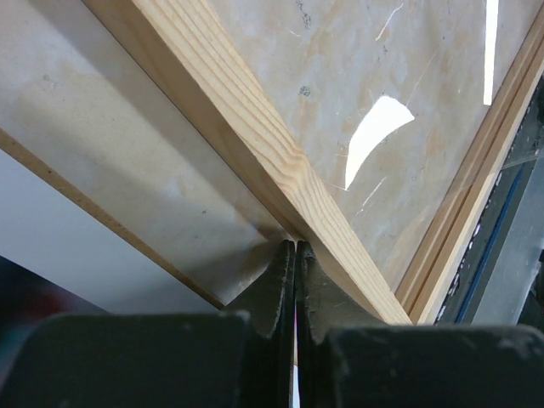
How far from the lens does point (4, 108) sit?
0.078 meters

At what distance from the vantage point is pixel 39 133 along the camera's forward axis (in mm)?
83

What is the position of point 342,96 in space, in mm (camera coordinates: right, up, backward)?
(30, 46, -156)

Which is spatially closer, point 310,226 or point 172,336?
point 172,336

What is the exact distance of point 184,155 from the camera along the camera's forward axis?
11.0cm

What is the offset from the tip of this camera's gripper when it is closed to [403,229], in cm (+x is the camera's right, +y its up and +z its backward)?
(7.6, 0.3, -8.7)

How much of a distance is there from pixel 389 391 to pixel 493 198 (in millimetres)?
420

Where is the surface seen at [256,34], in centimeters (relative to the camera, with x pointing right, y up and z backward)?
(-0.5, 5.4, -11.8)

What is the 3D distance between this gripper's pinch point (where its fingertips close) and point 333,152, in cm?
4.8

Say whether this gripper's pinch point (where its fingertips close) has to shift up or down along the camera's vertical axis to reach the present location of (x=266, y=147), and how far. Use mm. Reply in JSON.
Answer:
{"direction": "up", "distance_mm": 35}

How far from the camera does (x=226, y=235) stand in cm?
12.9

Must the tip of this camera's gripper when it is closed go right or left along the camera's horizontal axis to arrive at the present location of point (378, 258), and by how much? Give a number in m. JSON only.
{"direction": "right", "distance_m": 0.055}

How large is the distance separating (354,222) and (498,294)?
0.451 m

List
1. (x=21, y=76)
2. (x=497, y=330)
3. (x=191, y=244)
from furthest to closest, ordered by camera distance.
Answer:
1. (x=191, y=244)
2. (x=21, y=76)
3. (x=497, y=330)

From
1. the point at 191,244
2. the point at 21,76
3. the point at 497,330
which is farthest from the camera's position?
the point at 191,244

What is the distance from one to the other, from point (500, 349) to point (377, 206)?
0.584 ft

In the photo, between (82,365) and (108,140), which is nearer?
(82,365)

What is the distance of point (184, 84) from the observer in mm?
90

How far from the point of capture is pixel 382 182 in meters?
0.200

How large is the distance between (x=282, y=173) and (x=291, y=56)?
0.155 ft

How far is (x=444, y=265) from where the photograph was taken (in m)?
0.255

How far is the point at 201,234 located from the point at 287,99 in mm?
58

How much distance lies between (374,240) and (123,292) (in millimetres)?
147

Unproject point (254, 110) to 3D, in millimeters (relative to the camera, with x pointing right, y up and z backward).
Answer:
(-5, 25, -99)

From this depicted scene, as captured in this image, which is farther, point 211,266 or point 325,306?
point 211,266

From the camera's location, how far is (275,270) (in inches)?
4.32

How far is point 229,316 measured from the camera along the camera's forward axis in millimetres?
34
